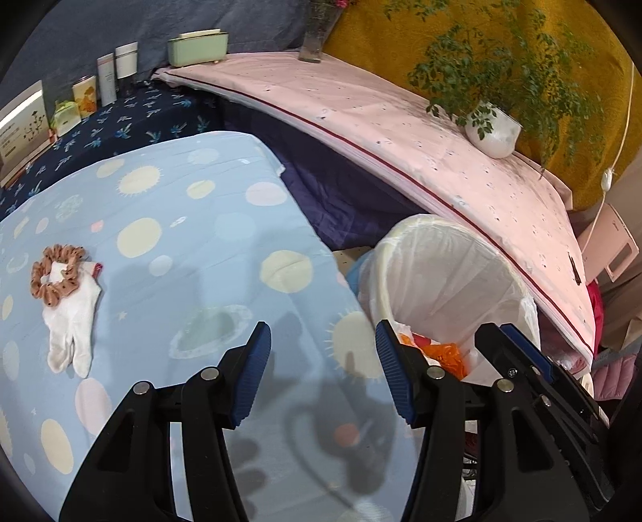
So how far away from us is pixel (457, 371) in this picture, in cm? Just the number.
31.9
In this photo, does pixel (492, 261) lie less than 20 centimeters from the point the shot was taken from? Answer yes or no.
no
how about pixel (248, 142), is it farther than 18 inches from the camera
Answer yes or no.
no
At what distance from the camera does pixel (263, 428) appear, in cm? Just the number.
13.9
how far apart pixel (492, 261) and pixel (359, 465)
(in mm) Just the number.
311
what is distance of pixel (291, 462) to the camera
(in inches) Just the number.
5.0
